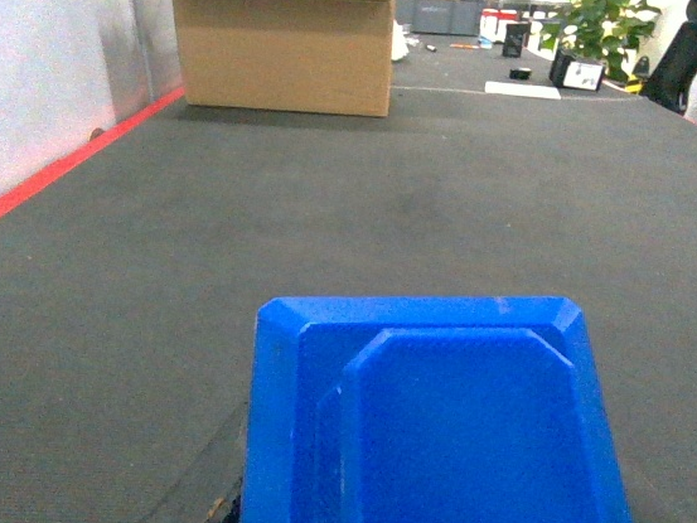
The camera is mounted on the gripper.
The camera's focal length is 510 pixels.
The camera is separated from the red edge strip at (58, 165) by 84.5 cm.
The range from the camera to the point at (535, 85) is 160.7 cm.
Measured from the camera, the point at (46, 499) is 31.3 cm away.
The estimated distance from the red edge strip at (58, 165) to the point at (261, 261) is 48.4 cm.
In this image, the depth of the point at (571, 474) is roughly 6.1 cm.
